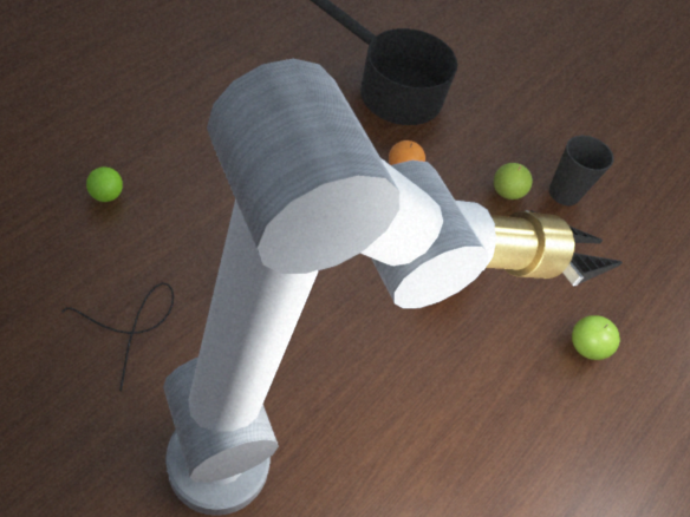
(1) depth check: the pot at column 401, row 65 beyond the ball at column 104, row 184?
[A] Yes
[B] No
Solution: A
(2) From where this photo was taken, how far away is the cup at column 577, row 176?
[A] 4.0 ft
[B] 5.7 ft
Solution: A
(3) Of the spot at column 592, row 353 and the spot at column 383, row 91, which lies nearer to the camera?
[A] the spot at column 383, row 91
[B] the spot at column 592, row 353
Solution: B
